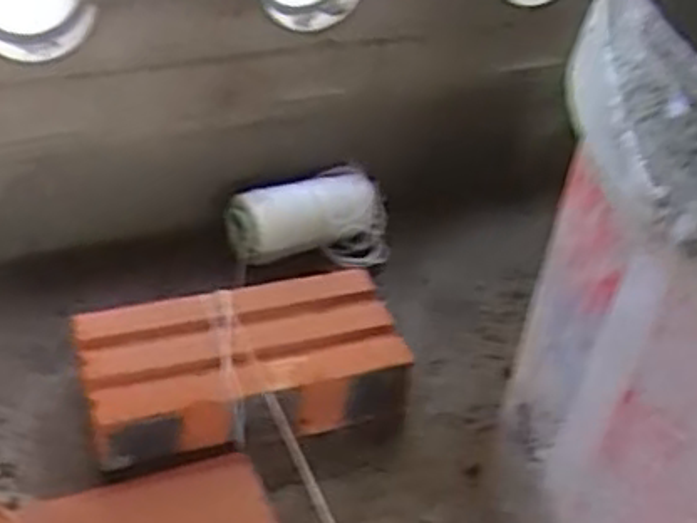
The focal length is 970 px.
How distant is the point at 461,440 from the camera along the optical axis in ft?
2.124

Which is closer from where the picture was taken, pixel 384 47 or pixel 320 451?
pixel 320 451

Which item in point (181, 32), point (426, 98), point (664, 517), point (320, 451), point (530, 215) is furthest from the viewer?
point (530, 215)

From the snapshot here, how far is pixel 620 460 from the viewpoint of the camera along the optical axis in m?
0.437

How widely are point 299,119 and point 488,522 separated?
338 mm

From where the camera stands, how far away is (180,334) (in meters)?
0.623

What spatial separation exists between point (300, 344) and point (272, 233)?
134 millimetres

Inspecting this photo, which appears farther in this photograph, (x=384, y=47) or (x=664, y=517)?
(x=384, y=47)

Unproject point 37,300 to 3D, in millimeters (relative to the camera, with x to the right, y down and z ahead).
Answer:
(-228, 29, 708)

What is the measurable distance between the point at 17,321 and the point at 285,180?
0.729ft

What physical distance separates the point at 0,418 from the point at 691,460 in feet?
1.414

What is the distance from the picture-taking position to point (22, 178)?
679mm

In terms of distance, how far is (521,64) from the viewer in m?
0.792

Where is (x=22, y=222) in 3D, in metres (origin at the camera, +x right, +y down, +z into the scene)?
(-0.236, -0.029, 0.699)

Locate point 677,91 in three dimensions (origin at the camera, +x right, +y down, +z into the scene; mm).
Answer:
(118, -61, 348)

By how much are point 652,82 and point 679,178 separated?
0.041 m

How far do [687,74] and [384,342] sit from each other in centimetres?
33.3

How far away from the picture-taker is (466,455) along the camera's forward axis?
2.088 ft

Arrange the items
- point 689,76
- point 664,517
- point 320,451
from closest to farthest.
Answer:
point 689,76 → point 664,517 → point 320,451

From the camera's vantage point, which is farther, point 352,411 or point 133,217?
point 133,217

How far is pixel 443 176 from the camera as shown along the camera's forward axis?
32.56 inches

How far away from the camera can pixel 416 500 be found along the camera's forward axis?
60.8 centimetres

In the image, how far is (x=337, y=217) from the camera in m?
0.748
